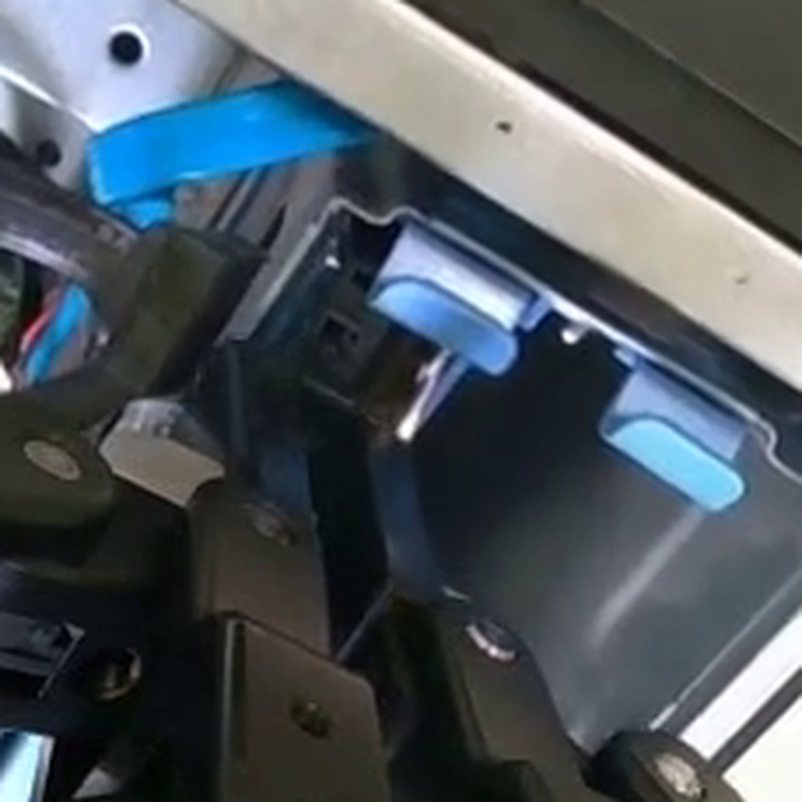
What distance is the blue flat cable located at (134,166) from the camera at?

14.3 cm.

